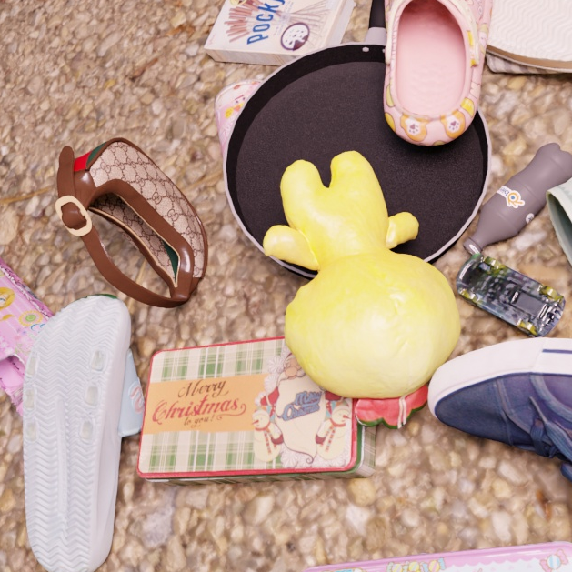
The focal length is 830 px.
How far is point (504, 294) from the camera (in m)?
0.632
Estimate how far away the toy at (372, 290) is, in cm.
61.5
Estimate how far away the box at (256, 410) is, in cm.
68.7
